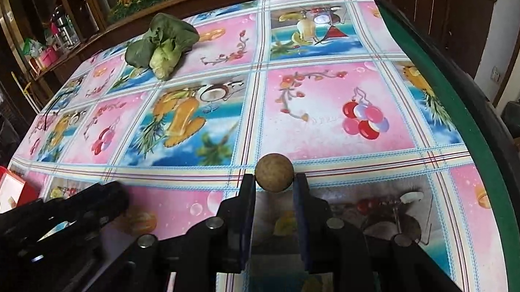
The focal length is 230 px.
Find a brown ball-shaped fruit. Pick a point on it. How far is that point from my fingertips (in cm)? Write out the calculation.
Where the fingertips would meet: pixel (273, 186), depth ≈ 12.9 cm
Brown ball-shaped fruit: pixel (273, 173), depth ≈ 10.9 cm
Ahead = object depth − fingertip depth = 10.9 − 12.9 = -2.0 cm
Right of the fingertips ≈ 0.0 cm
Down from the fingertips ≈ -1.3 cm
Straight-line distance = √(ahead² + right² + down²) = √((-2.0)² + 0.0² + (-1.3)²) = 2.4 cm
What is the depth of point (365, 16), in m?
0.29
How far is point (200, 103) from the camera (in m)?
0.23
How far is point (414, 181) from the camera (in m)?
0.13
